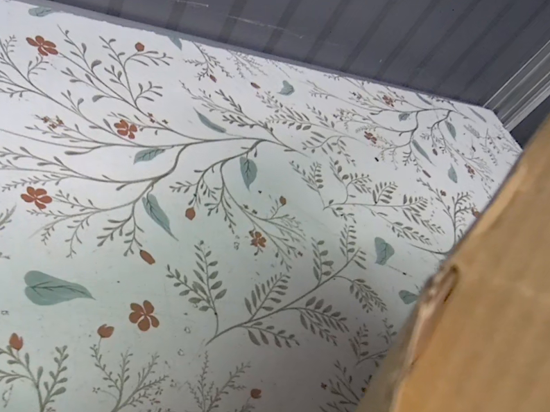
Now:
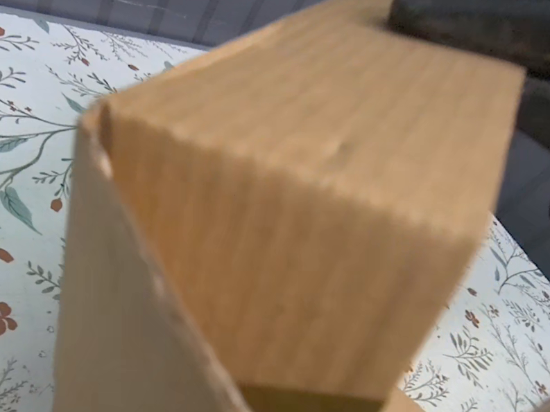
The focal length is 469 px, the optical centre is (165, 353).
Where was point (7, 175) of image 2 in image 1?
[148, 183]
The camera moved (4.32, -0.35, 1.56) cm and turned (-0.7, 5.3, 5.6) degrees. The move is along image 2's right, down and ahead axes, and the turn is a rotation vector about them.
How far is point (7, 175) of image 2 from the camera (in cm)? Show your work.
Same point in image 1: (148, 183)
Lens distortion: small, but non-square pixels can throw off triangulation
Depth by eye ≈ 26.4 cm
